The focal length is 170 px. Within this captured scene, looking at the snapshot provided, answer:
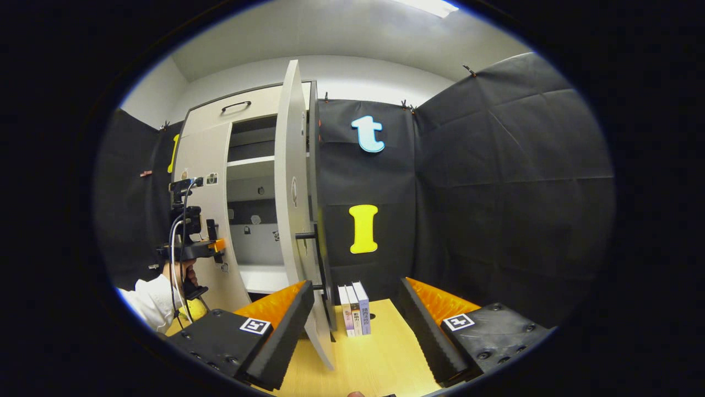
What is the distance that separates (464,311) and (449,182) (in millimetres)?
681

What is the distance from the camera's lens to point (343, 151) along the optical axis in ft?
2.188

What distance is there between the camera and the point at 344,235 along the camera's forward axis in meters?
0.724

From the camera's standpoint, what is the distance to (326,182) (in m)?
0.656

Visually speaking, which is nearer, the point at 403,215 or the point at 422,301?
the point at 422,301

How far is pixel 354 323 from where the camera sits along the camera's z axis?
415 millimetres

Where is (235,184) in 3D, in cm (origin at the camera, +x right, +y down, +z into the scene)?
(-44.7, -11.8, 50.3)

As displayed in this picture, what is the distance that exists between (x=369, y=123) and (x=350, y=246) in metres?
0.665

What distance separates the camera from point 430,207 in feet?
2.331

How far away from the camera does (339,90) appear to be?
58.4 cm

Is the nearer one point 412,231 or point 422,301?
point 422,301

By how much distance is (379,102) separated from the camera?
68.3 cm

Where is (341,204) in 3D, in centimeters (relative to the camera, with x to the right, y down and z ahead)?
(-4.7, -3.3, 69.7)

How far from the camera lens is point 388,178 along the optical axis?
0.747m

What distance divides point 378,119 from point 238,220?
2.657 feet

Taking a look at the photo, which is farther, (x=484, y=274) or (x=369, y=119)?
(x=369, y=119)

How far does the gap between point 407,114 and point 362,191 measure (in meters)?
0.551
